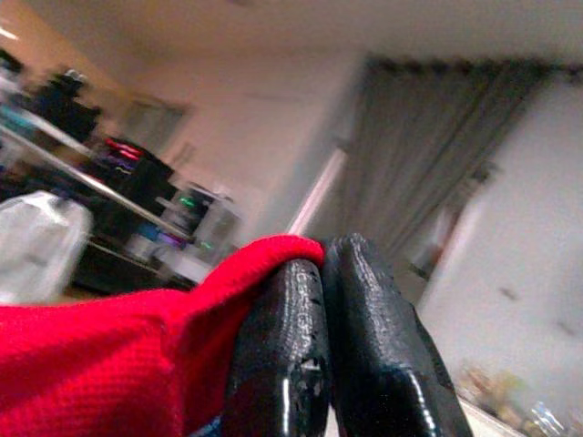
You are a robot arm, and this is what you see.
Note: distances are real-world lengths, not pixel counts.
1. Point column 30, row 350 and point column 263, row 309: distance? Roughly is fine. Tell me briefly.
roughly 0.04 m
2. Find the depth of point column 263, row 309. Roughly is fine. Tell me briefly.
About 0.06 m.
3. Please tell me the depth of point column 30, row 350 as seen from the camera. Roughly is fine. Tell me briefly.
0.06 m, roughly.
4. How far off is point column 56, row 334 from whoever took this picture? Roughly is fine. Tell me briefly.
Around 0.06 m.
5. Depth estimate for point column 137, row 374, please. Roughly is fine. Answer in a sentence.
The depth is 0.06 m.
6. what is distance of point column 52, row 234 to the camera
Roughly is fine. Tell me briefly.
0.89 m from the camera.
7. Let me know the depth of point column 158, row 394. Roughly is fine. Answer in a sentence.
It's roughly 0.06 m from the lens.
